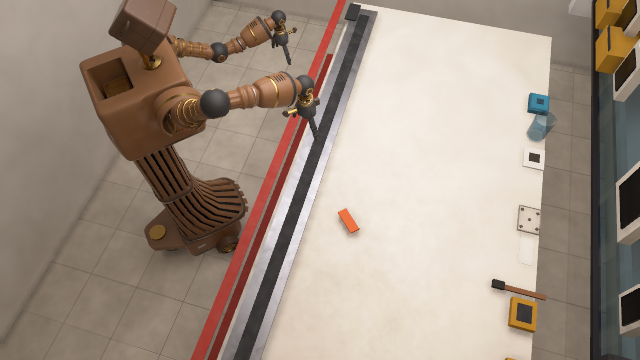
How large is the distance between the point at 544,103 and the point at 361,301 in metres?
1.437

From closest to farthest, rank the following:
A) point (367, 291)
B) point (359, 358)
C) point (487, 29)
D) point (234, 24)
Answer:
point (359, 358) → point (367, 291) → point (487, 29) → point (234, 24)

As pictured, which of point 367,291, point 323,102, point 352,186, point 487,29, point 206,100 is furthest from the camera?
point 487,29

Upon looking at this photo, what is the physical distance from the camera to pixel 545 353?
2.634 m

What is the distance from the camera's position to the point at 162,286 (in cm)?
288.5

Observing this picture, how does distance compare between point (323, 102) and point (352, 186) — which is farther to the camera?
point (323, 102)

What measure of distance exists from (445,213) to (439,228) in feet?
0.279

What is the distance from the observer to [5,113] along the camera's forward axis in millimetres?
2389

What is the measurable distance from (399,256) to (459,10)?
93.29 inches

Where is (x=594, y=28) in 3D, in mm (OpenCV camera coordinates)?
(1539, -849, 2586)

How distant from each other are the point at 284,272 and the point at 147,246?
140.9 cm

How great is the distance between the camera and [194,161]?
3.349 metres

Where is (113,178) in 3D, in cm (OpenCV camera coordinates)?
(-147.4, -1.1, 329.2)

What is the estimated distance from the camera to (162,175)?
219.6 centimetres

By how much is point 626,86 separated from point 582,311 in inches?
52.81

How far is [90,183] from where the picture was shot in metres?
3.184

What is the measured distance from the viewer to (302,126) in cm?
347.1

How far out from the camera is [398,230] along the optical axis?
83.36 inches

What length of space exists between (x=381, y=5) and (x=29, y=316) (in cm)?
333.1

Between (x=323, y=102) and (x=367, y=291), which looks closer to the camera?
(x=367, y=291)

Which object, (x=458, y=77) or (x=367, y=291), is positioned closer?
(x=367, y=291)

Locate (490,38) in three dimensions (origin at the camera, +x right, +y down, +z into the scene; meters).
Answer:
(1.006, -0.835, 2.722)

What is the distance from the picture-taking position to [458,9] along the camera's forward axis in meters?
3.578
